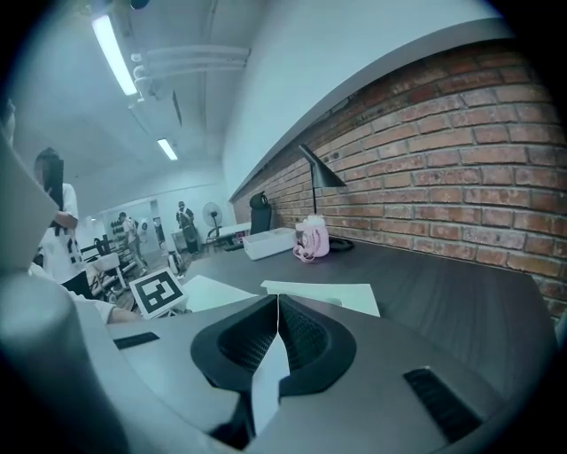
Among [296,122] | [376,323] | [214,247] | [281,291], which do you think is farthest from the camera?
[214,247]

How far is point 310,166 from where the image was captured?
23.80 inches

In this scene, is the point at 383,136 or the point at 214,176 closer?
the point at 383,136

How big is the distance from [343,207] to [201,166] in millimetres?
4440

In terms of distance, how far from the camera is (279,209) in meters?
1.325

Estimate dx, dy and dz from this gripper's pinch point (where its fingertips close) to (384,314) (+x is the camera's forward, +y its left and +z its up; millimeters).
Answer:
(97, -217, -122)

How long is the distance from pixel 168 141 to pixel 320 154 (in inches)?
133.13

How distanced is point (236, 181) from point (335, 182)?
7.273 feet

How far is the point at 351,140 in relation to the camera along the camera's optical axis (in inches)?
20.51

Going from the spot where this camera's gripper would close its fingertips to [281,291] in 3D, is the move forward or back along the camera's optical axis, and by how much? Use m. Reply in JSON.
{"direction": "forward", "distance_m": 0.182}

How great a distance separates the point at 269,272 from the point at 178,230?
404.3 centimetres

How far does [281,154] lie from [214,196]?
3500 mm

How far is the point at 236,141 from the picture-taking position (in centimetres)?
181.7

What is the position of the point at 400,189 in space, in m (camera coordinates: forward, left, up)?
(0.399, -0.446, 0.146)

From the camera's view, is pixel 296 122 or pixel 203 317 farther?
pixel 296 122

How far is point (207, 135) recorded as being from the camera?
2638mm

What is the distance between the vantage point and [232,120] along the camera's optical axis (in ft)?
5.805

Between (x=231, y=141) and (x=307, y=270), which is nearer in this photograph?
(x=307, y=270)

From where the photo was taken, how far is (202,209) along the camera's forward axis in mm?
3753

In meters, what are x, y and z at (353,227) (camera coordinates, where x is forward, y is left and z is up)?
(0.627, -0.364, 0.002)

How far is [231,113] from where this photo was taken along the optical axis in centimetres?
173.5

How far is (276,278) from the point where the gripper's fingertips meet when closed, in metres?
0.342

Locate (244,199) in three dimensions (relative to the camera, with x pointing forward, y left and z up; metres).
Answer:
(2.576, 0.724, 0.572)

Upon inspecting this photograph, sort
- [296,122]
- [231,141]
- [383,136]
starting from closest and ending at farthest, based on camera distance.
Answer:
1. [383,136]
2. [296,122]
3. [231,141]

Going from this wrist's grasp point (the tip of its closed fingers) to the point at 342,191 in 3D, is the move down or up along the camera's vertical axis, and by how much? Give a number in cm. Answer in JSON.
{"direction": "up", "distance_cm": 24.3}

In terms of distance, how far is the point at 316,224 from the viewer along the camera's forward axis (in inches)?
19.36

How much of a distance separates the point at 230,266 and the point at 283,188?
0.838 metres
